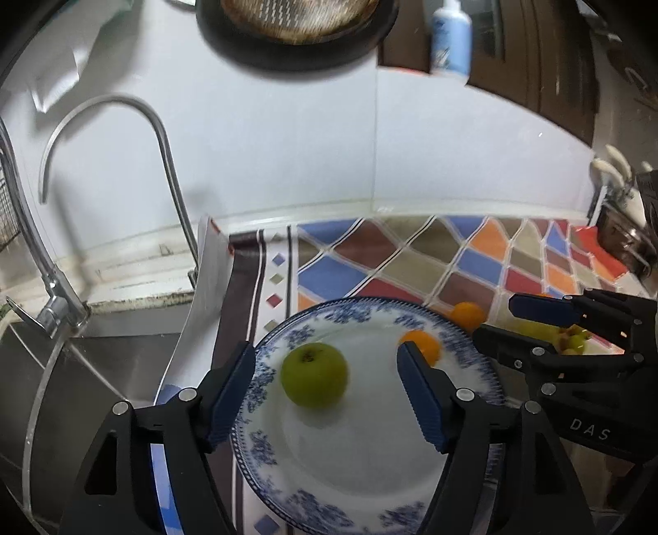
- Is the green apple at column 313, row 370 small enough across to fit a 1 inch opening? True or false?
= False
- In three-dimensional space, how far apart are the green apple at column 313, row 370 and the blue-and-white plate at column 355, row 467 (inches)? Just the number.
= 3.1
- Who's farther from the camera here, the orange at column 428, row 344 or the blue-and-white plate?
= orange
